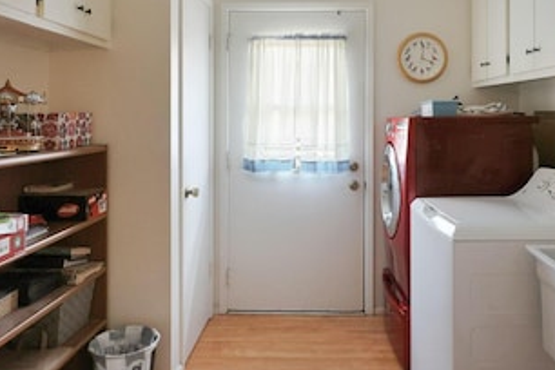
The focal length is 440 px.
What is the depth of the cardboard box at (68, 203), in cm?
189.1
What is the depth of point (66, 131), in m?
1.828
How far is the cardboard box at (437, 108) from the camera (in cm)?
231.1
